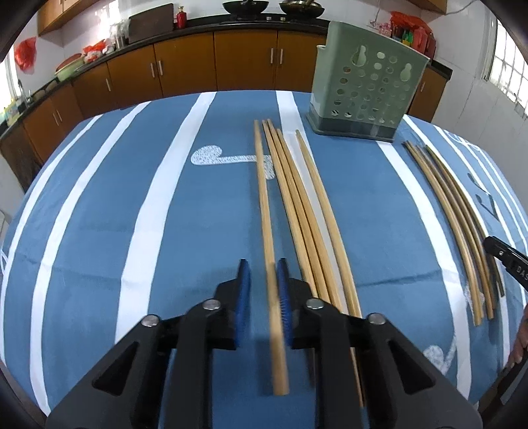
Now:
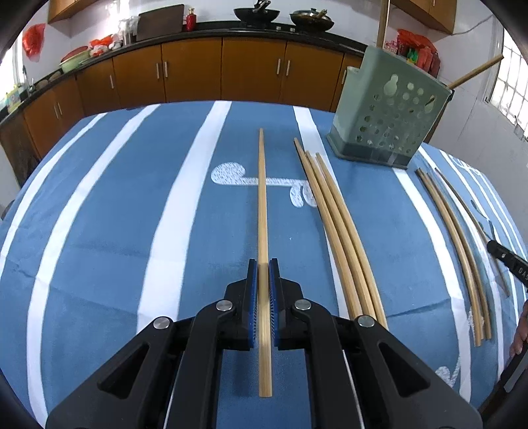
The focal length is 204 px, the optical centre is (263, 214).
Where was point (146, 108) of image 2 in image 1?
[137, 106]
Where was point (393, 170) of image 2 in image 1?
[377, 143]
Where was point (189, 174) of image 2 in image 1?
[172, 159]
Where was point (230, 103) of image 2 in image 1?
[215, 93]
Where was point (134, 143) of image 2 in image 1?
[126, 137]
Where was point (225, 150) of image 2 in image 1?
[206, 135]
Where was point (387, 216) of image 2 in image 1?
[365, 185]
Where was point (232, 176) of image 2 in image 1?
[210, 156]
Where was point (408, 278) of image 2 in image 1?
[388, 245]
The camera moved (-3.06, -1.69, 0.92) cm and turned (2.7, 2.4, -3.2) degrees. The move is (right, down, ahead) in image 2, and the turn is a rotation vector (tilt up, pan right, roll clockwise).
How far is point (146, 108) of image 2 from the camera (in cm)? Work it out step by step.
In image 1: (137, 106)
Lens distortion: too large to triangulate
Depth ~ 28.5 cm
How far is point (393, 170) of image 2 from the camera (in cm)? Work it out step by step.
In image 1: (377, 143)
Lens distortion: too large to triangulate
Depth ~ 23.8 cm
